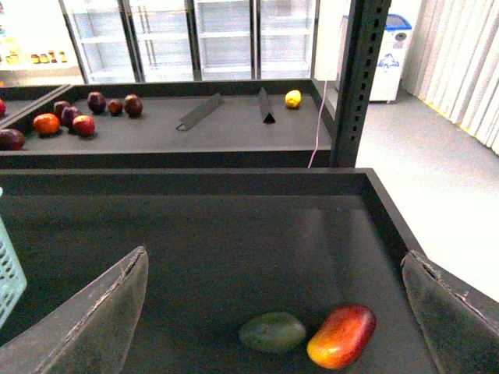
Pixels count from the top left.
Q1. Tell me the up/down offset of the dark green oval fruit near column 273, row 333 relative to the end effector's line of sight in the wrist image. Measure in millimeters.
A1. Down by 336 millimetres.

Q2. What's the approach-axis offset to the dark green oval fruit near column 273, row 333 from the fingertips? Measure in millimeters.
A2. 211 millimetres.

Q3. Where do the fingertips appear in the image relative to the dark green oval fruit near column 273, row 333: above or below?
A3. Above.

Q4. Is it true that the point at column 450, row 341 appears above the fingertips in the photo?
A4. No.

